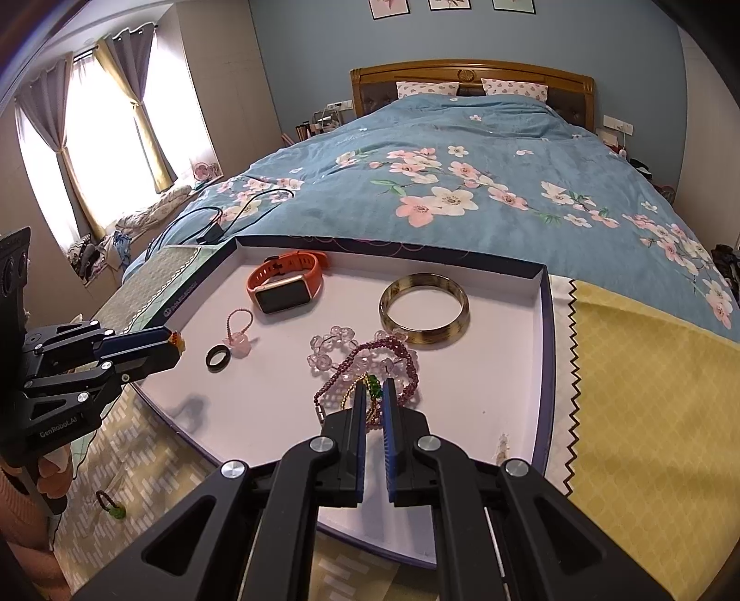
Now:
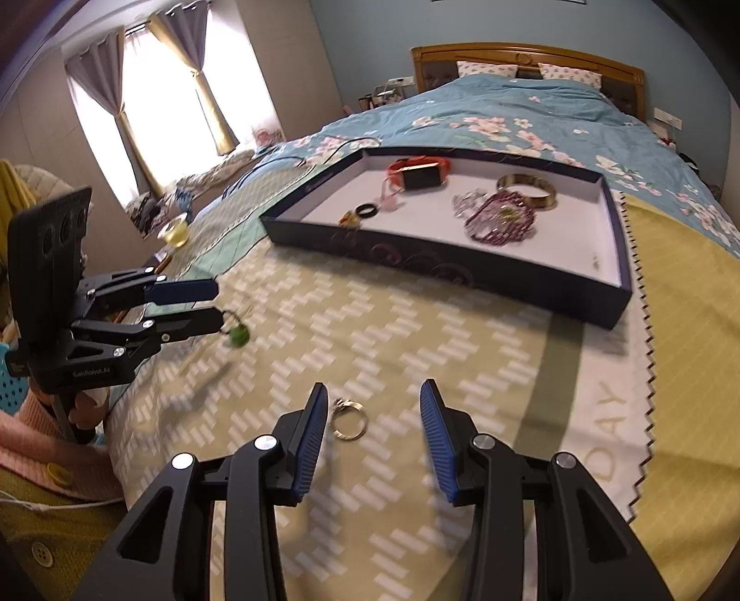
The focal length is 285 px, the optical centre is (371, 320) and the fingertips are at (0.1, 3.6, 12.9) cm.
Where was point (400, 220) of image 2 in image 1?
[249, 376]
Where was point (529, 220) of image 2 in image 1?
[411, 382]
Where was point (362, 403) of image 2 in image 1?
out of view
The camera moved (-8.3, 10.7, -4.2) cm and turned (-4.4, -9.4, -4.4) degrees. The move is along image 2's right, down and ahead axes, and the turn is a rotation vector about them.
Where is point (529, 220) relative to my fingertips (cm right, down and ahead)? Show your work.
In image 1: (411, 382)
Lens distortion: too large to triangulate
Depth ≈ 18.6 cm
Right of the camera ≈ 12.2 cm
Down from the camera ≈ -7.7 cm
Offset = (right, down, depth) - fingertips = (12.2, -7.7, 18.6) - (0.1, 3.6, 12.9) = (12.1, -11.3, 5.7) cm
Would closing now pinch that exact spot? no
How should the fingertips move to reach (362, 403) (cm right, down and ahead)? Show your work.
In image 1: out of view, so can't triangulate
Depth ≈ 13.8 cm
Right of the camera ≈ -0.4 cm
Down from the camera ≈ 4.2 cm
Offset = (right, down, depth) - fingertips = (-0.4, 4.2, 13.8) - (0.1, 3.6, 12.9) = (-0.5, 0.6, 0.9) cm
Would closing now pinch that exact spot? maybe
